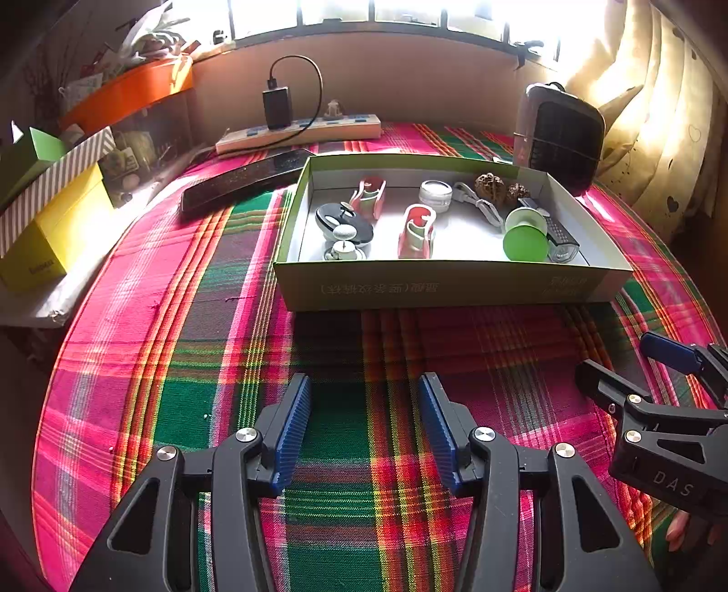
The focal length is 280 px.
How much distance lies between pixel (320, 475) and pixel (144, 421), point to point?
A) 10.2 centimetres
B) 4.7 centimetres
A) 10.2 centimetres
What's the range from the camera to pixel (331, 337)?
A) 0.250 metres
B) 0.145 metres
B) 0.145 metres
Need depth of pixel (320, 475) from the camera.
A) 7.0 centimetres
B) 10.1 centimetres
B) 10.1 centimetres
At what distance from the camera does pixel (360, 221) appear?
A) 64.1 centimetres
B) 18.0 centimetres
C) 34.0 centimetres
B) 18.0 centimetres
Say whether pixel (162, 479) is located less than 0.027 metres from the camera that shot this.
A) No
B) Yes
A) No
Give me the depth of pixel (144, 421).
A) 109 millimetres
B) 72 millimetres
A) 109 millimetres
